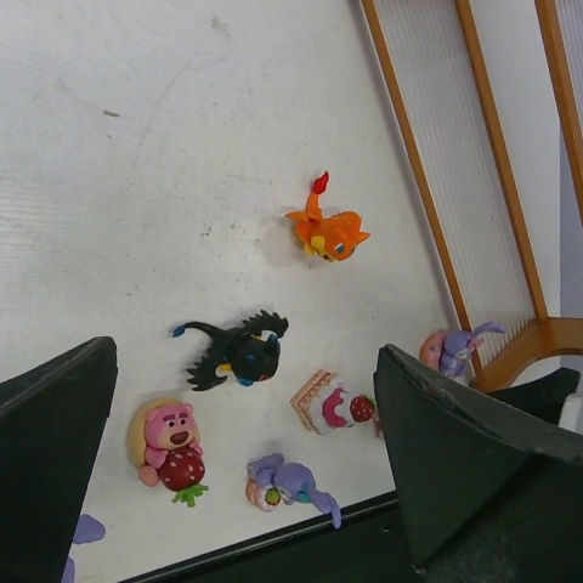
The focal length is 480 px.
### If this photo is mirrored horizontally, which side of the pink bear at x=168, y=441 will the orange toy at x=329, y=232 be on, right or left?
left

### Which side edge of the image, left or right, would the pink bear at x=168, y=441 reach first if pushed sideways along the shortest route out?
left

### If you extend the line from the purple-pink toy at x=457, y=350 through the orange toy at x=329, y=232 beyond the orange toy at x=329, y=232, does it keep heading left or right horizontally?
left

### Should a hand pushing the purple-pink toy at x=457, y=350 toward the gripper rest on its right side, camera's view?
yes

